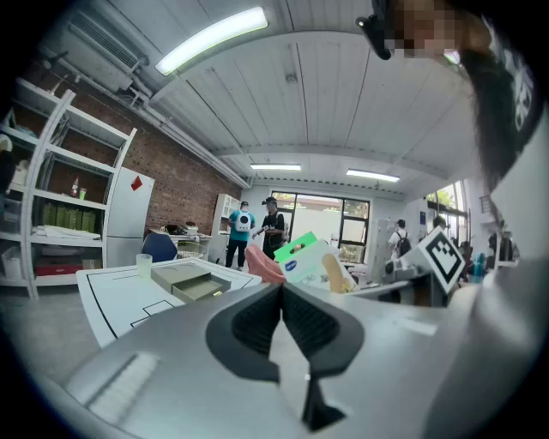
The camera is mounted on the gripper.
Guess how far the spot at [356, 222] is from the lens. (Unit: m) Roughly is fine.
4.3 m
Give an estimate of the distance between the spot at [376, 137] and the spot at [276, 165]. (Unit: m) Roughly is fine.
2.1 m
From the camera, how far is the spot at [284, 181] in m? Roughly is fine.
4.6 m
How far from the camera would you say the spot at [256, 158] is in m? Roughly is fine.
3.3 m
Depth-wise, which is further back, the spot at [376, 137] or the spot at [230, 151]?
the spot at [230, 151]
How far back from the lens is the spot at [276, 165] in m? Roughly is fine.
2.8 m
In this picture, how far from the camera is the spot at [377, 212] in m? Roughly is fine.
4.0 m
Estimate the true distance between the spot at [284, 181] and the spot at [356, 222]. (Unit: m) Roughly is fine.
3.1 m
